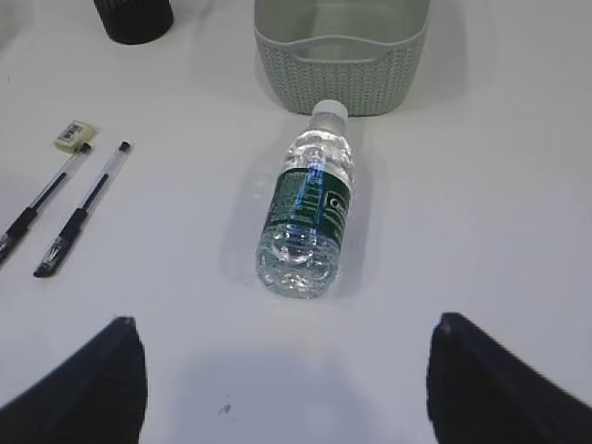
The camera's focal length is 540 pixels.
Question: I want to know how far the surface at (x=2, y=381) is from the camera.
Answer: 39.3 cm

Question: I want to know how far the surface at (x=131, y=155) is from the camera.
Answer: 51.1 cm

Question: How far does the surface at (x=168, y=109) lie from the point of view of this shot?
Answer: 54.3 cm

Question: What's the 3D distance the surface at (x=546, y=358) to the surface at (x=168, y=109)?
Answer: 39.9 cm

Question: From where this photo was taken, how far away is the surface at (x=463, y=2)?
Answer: 60.4 cm

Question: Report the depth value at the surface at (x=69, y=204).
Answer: 48.3 cm

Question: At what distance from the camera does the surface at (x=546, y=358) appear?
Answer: 37.4 cm

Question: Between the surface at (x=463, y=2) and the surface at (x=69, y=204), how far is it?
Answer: 46.5 cm

